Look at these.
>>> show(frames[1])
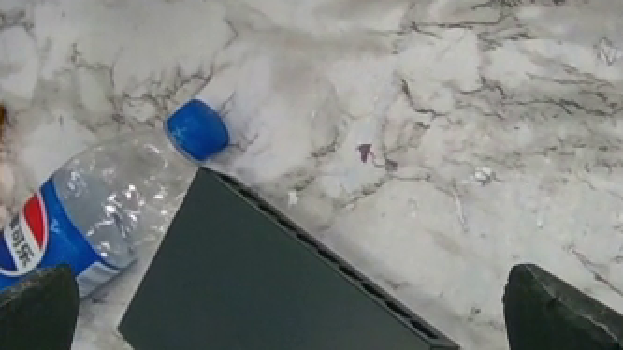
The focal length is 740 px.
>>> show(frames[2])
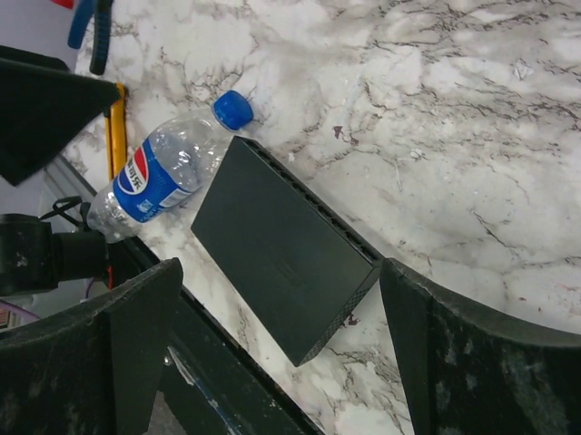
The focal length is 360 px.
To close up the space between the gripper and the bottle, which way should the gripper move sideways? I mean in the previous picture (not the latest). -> left
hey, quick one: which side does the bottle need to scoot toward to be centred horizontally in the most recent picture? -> right
